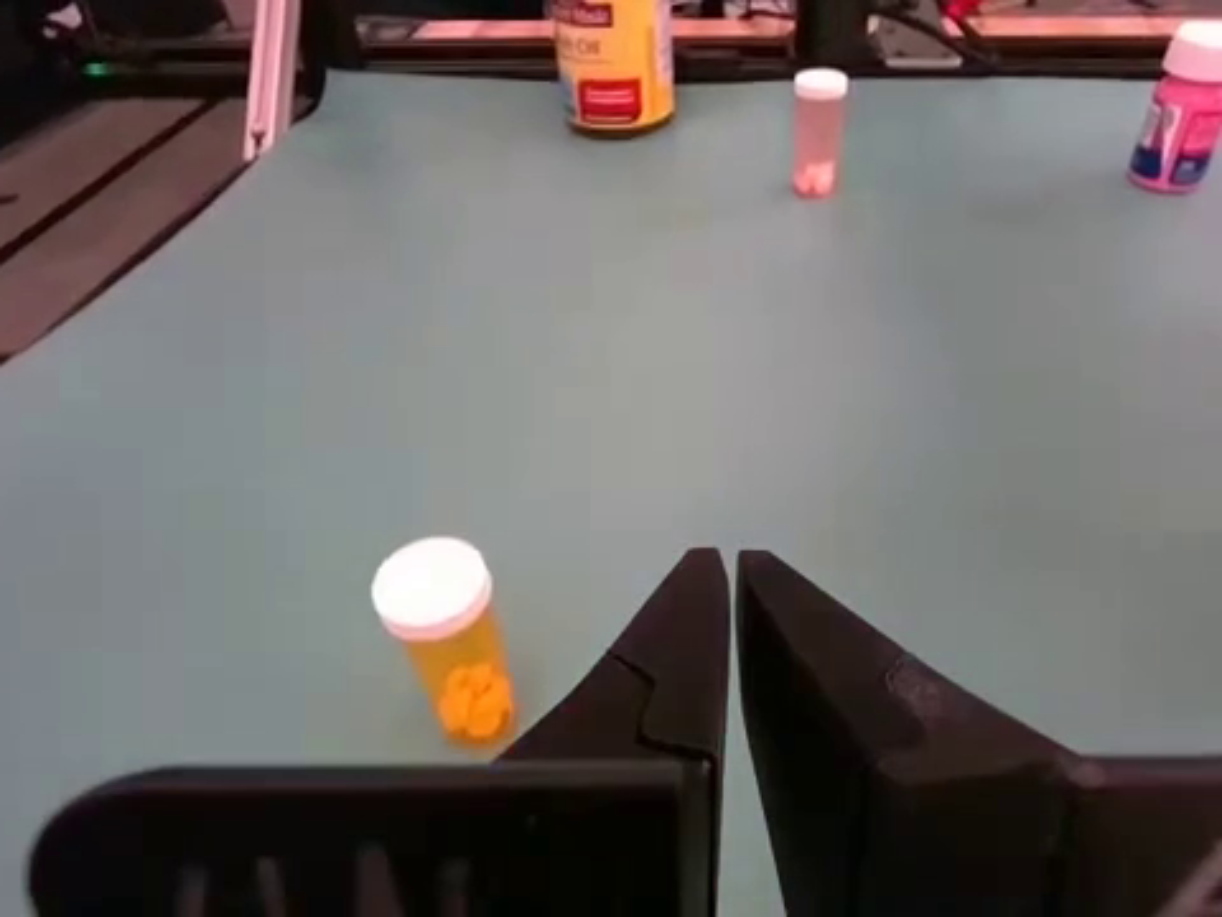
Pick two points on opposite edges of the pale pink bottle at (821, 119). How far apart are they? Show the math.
True size ≈ 6.5 cm
Edges: (821, 70), (821, 197)
Apparent size = 197 - 70 = 127 px
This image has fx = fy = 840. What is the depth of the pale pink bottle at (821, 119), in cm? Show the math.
Distance = focal length * true size / apparent size = 840 * 6.5 / 127 = 43.0 cm
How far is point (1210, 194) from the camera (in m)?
0.45
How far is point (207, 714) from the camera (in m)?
0.24
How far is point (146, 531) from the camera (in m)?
0.29
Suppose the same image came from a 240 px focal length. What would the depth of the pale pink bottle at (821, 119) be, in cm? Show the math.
Distance = focal length * true size / apparent size = 240 * 6.5 / 127 = 12.3 cm
